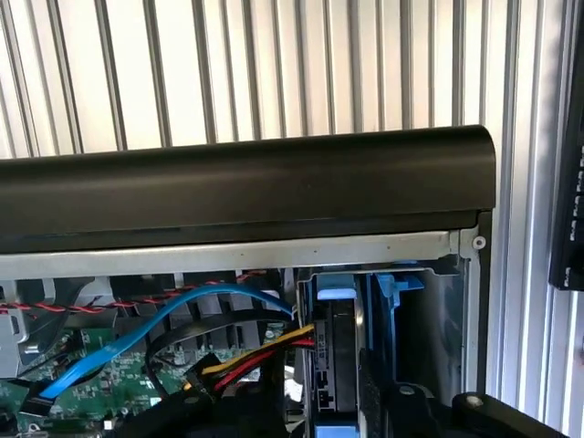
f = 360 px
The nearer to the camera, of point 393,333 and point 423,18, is point 393,333.
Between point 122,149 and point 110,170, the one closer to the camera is point 110,170.
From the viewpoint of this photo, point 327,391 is 169 millimeters away.
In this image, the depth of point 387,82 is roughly 285 millimeters.
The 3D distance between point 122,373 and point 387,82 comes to 340 millimeters.
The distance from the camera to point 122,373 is 322 millimeters.
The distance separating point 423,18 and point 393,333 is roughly 239 millimeters.
